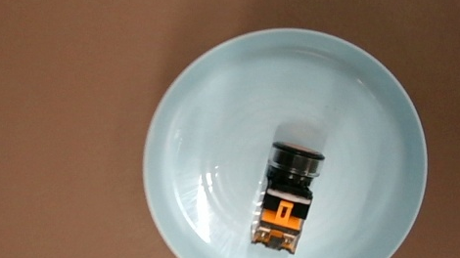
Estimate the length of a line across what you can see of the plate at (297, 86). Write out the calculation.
Physical size ≈ 18.6 cm
Edge pixels: (143, 165), (426, 165)
Apparent size = 426 - 143 = 283 px
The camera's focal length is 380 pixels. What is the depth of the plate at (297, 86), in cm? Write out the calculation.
Depth = focal length · physical size / apparent size = 380 · 18.6 / 283 = 25.0 cm
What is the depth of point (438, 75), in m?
0.249
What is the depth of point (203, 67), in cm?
24.5
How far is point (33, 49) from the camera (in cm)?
26.9
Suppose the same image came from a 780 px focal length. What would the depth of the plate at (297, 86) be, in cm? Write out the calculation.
Depth = focal length · physical size / apparent size = 780 · 18.6 / 283 = 51.3 cm
